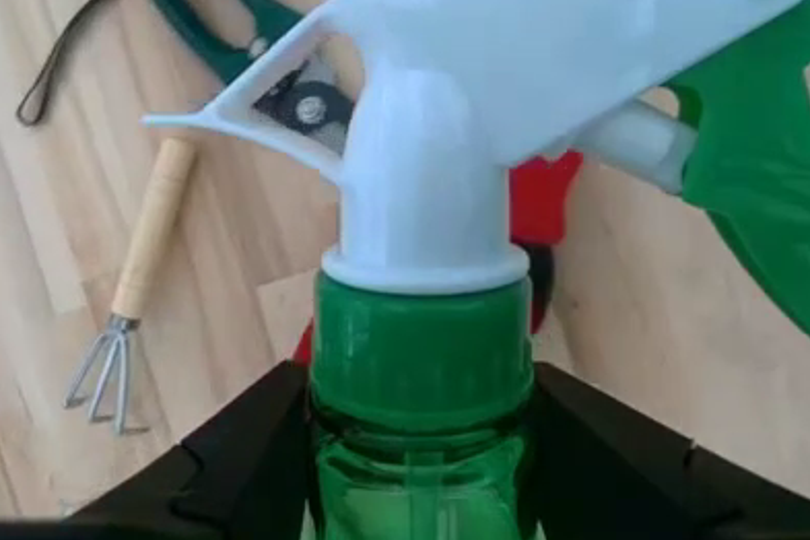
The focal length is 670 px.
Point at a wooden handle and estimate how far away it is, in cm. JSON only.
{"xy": [176, 155], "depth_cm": 32.2}
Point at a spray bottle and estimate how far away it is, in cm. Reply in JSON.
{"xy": [547, 9], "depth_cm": 7.2}
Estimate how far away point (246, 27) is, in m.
0.317
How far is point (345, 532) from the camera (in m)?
0.085
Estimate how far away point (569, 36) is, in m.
0.073
